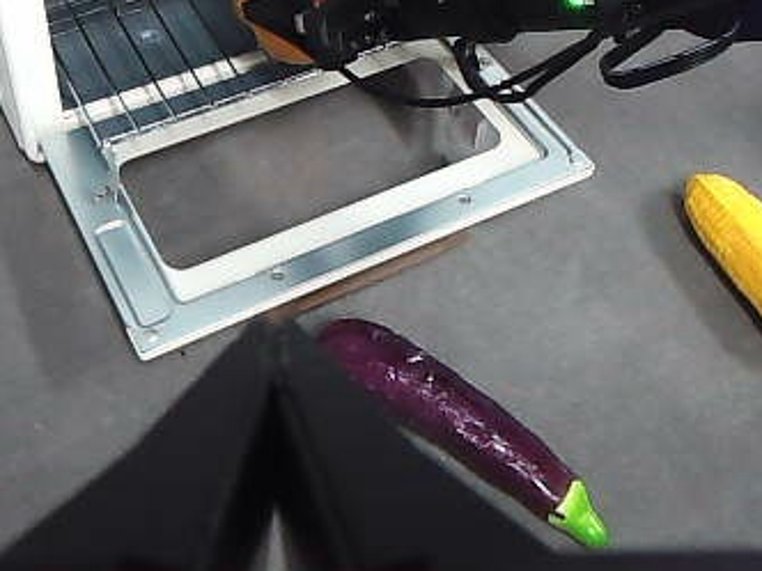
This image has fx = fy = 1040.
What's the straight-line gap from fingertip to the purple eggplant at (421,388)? 42.2 cm
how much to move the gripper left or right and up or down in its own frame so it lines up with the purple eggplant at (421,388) 7.4 cm to the right, 23.0 cm down
